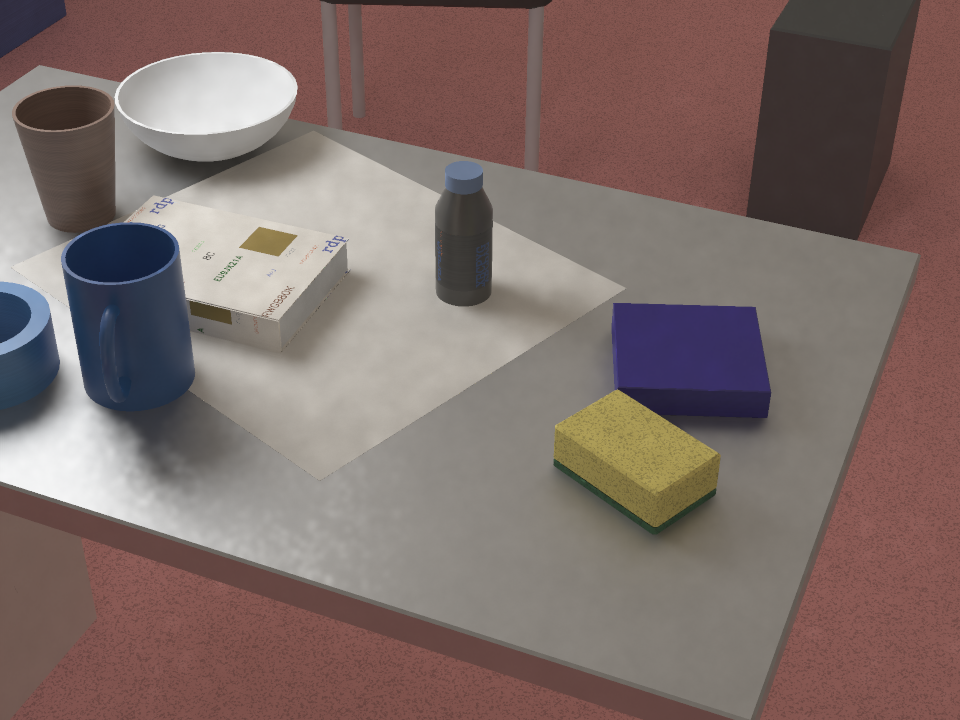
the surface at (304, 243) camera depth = 1.27 m
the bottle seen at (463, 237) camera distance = 1.22 m
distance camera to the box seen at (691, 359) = 1.16 m
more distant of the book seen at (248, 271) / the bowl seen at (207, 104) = the bowl
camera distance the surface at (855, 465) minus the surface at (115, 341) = 1.33 m
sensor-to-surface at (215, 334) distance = 1.22 m
